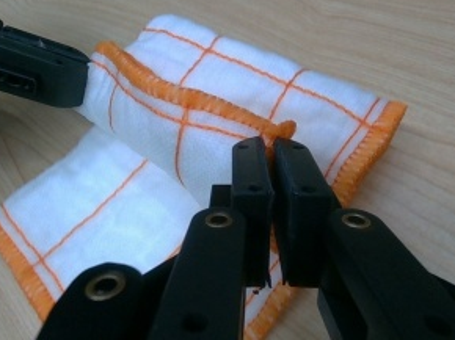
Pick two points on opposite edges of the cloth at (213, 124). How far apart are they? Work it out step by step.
Actual size ≈ 17.5 cm
Edges: (1, 205), (337, 78)
Size in pixels = √((337 - 1)² + (205 - 78)²) = 359 px
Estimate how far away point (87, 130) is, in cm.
19.9
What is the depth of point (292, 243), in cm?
7.2
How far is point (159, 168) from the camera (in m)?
0.166
